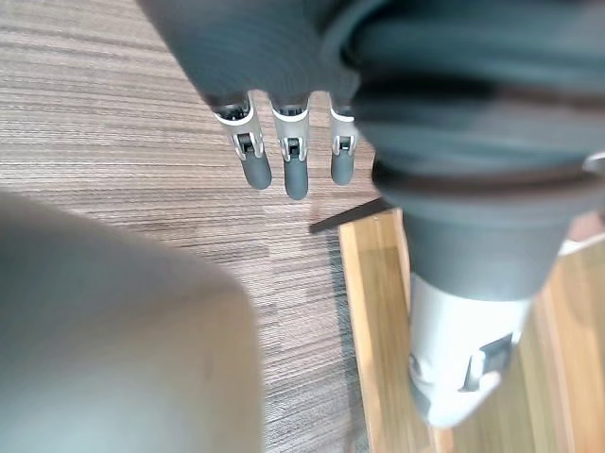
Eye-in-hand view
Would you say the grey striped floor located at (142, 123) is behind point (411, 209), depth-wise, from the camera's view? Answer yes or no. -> Yes.
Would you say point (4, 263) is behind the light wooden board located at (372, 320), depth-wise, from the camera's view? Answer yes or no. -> No.
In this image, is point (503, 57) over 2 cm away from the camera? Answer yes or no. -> Yes.
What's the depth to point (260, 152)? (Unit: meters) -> Approx. 0.150 m.
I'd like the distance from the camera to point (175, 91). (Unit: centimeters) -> Approx. 55.9 cm.
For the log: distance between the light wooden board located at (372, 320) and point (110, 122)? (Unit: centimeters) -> Approx. 60.1 cm.
